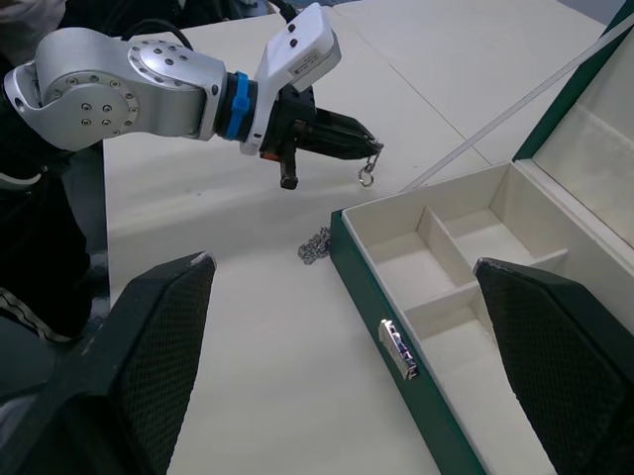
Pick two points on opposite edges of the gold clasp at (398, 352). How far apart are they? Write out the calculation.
Actual size ~ 3.6 cm
Edges: (381, 322), (413, 378)
Size in pixels = sqrt((413 - 381)**2 + (378 - 322)**2) = 64 px
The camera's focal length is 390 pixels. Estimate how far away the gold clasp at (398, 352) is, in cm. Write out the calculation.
Distance = focal length * actual size / size in pixels = 390 * 3.6 / 64 = 21.9 cm
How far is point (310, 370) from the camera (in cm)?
27.4
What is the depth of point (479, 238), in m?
0.340
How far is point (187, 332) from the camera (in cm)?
8.1
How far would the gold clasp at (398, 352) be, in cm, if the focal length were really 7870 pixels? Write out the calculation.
Distance = focal length * actual size / size in pixels = 7870 * 3.6 / 64 = 442.7 cm
